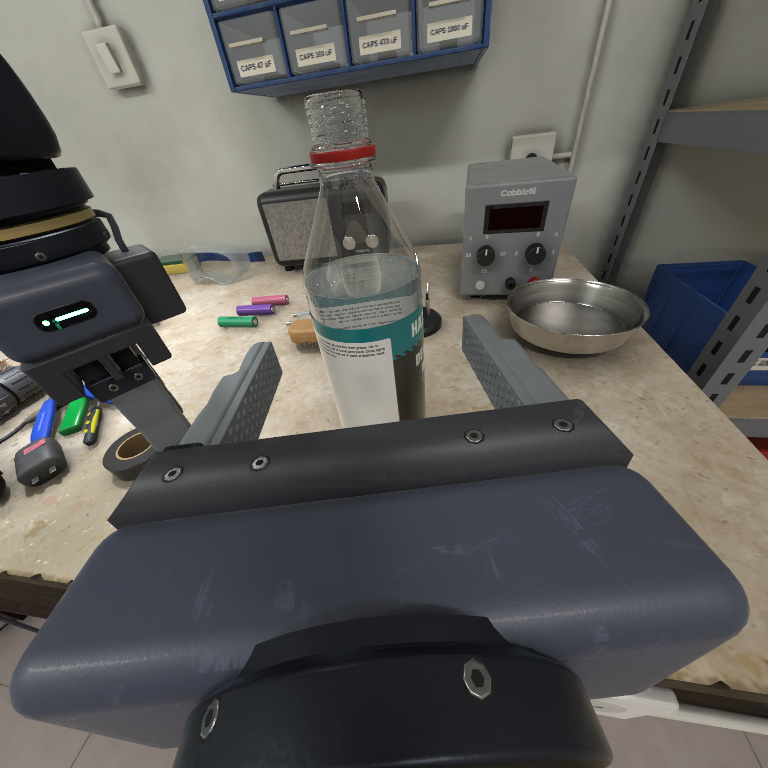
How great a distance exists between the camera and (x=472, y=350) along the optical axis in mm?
147

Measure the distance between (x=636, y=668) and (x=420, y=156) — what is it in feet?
2.610

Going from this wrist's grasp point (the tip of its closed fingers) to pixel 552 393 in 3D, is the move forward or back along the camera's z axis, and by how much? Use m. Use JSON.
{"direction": "back", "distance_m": 0.063}

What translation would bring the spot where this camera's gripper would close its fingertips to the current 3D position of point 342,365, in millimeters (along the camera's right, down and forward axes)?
(-20, 8, 40)

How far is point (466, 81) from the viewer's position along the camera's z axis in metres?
0.566

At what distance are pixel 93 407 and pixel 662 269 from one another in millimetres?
957

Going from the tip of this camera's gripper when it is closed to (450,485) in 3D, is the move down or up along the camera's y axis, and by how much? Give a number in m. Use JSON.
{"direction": "down", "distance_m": 0.041}

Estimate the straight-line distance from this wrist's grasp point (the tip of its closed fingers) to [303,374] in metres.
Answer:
0.247

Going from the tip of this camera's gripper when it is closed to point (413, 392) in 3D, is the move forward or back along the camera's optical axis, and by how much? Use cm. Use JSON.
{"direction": "forward", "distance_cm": 6.5}

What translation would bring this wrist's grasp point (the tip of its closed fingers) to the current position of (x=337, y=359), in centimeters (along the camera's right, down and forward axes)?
(-2.3, 0.4, 3.8)

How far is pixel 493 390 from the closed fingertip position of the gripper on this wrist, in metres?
0.068

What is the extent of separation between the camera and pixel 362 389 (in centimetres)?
21.0

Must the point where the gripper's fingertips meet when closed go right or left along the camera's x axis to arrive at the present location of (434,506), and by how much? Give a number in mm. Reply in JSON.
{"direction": "right", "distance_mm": 17}

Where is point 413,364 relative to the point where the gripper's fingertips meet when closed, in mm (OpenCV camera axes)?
(28, 7, 50)

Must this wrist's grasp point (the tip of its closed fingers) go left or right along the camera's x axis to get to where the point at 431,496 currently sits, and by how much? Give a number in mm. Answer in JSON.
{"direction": "right", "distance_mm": 17}

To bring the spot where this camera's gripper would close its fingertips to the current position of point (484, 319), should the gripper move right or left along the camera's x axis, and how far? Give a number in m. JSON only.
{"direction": "right", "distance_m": 0.056}

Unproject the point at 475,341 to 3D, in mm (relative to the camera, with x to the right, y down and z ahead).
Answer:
(41, -19, 140)

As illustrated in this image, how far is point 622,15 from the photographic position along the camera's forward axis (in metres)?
0.493

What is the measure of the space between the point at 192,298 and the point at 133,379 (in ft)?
1.903

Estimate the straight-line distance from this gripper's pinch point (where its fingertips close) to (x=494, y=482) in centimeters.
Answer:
11.3
